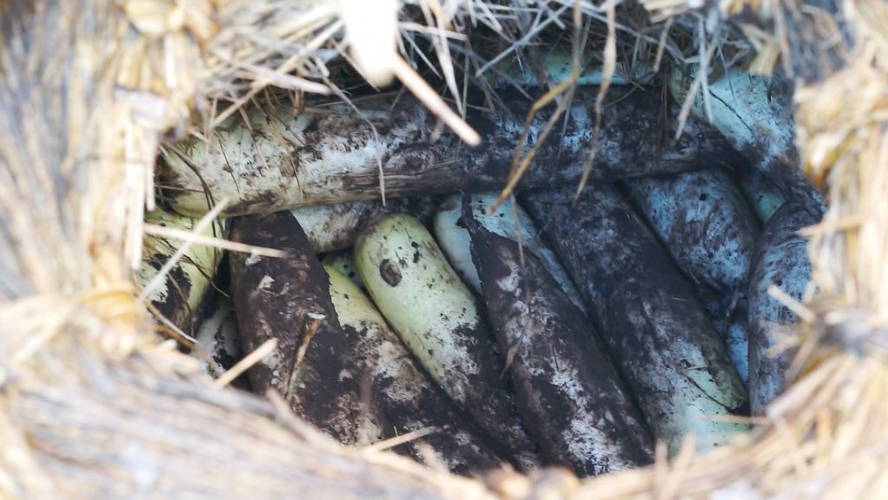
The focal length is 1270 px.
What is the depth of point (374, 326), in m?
0.771
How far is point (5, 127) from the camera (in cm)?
50.7
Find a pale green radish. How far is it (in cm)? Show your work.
Pixel: (441, 326)
Endpoints: (375, 223), (532, 467)
Size in the image = sqrt((532 - 375)^2 + (467 - 223)^2) = 290 px
Physical size: about 17.7 cm
Distance from the camera = focal length * physical size / size in the image = 1270 * 17.7 / 290 = 77.5 cm
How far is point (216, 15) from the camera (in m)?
0.536
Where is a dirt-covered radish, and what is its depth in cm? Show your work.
Pixel: (416, 154)
Endpoints: (163, 167), (714, 132)
Size in the image = sqrt((714 - 163)^2 + (167 - 132)^2) = 552 px
Physical size: about 33.6 cm
Distance from the camera = focal length * physical size / size in the image = 1270 * 33.6 / 552 = 77.3 cm
